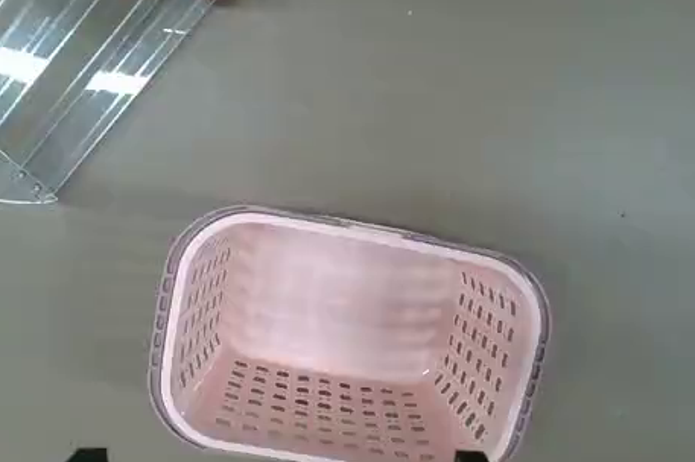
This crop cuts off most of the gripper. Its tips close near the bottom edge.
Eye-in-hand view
- How big is the sideways gap from the hand to the bare-bottomed basket located at (315, 458), and which way?
- 0.3 cm right
- Estimate depth: the bare-bottomed basket located at (315, 458).
[a] 28.8 cm
[b] 47.8 cm
[c] 79.3 cm
[d] 17.4 cm
- [b] 47.8 cm
